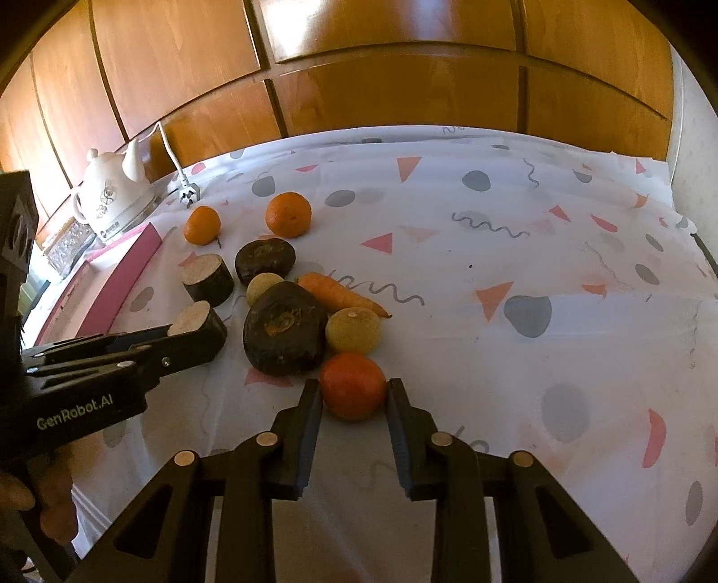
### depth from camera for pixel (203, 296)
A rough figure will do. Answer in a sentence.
I'd say 173 mm.

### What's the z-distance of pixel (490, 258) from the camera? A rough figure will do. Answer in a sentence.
It's about 173 mm away.

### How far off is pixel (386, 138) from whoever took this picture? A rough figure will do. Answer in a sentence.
I'd say 346 mm.

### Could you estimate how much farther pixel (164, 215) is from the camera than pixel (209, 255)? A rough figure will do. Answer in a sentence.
It's 111 mm farther away.

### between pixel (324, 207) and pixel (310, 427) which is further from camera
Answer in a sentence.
Pixel (324, 207) is the farther one.

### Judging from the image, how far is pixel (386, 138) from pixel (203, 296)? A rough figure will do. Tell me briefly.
Around 335 mm, point to point.

